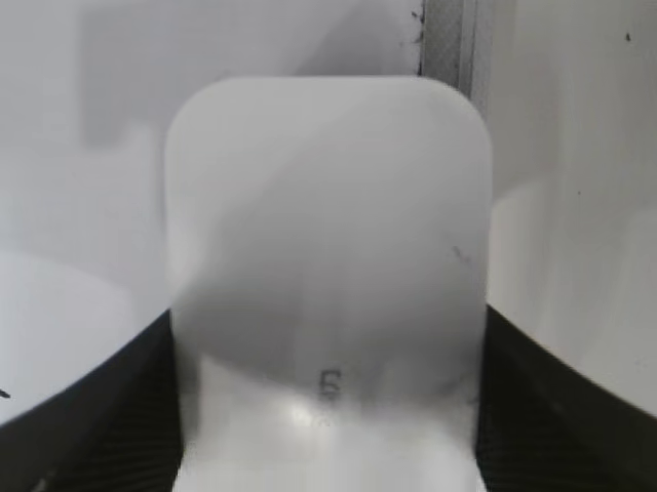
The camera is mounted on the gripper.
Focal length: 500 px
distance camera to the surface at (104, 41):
13.2 centimetres
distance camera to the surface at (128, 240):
14.3 centimetres
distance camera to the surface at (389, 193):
9.6 centimetres
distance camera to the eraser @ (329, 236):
9.6 centimetres
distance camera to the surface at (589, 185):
15.1 centimetres
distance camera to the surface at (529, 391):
8.1 centimetres
